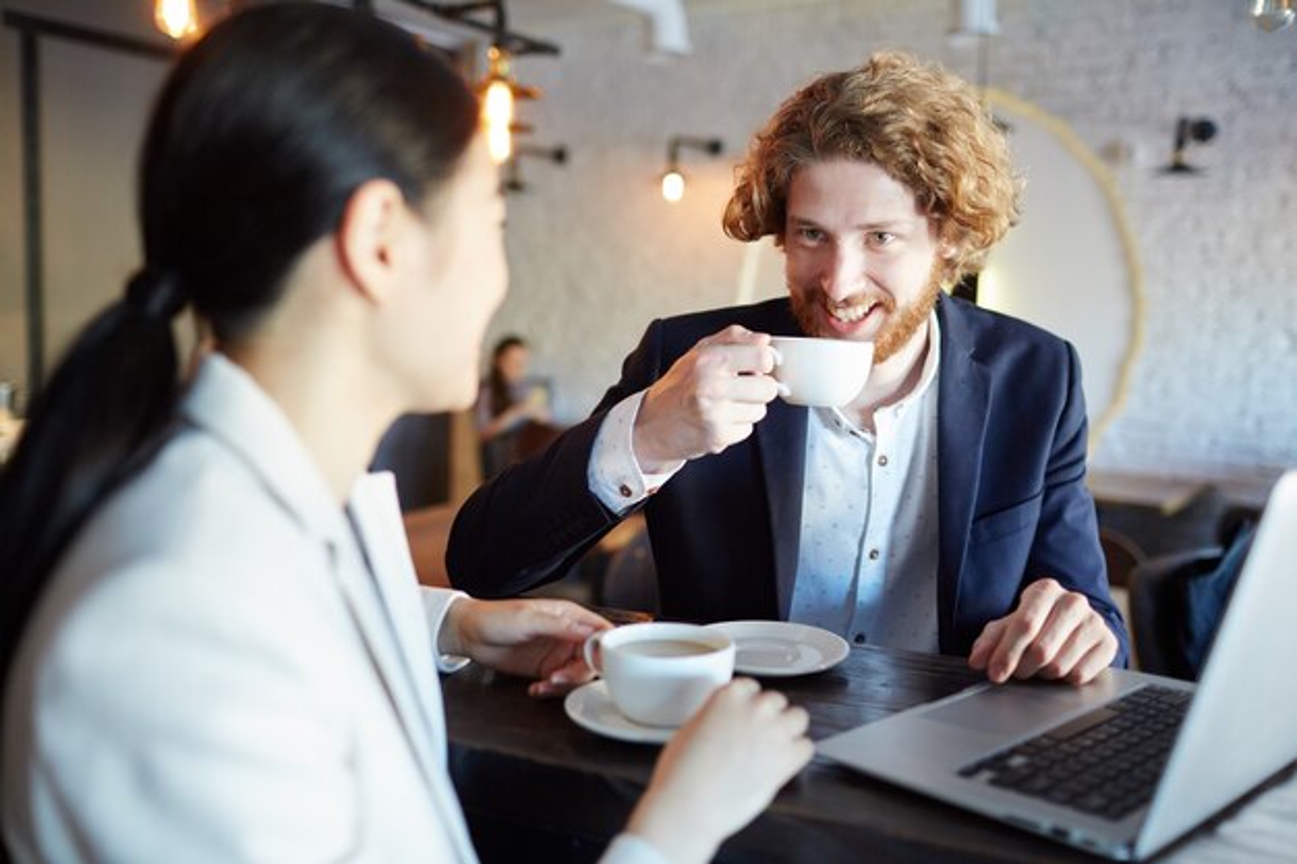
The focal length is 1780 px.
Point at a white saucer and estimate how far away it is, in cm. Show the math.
Position in the image: (784, 647)
Endpoints: (709, 626), (848, 653)
Size in the image = sqrt((848 - 709)**2 + (653 - 626)**2) = 142 px
True size ~ 12.3 cm
Depth = focal length * true size / size in the image = 1780 * 12.3 / 142 = 154.2 cm
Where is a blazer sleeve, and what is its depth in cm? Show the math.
Position in the image: (1076, 514)
Endpoints: (1068, 344), (1113, 664)
Size in the image = sqrt((1113 - 1068)**2 + (664 - 344)**2) = 323 px
True size ~ 34.5 cm
Depth = focal length * true size / size in the image = 1780 * 34.5 / 323 = 190.1 cm
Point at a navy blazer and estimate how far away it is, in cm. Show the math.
Position in the image: (765, 471)
Endpoints: (454, 527), (1082, 465)
Size in the image = sqrt((1082 - 454)**2 + (527 - 465)**2) = 631 px
True size ~ 67.6 cm
Depth = focal length * true size / size in the image = 1780 * 67.6 / 631 = 190.7 cm
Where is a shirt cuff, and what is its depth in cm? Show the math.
Position in the image: (620, 461)
Endpoints: (620, 402), (622, 512)
Size in the image = sqrt((622 - 620)**2 + (512 - 402)**2) = 110 px
True size ~ 10.7 cm
Depth = focal length * true size / size in the image = 1780 * 10.7 / 110 = 173.1 cm
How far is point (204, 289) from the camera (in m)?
1.218
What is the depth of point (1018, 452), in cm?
190.8
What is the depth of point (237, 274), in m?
1.207
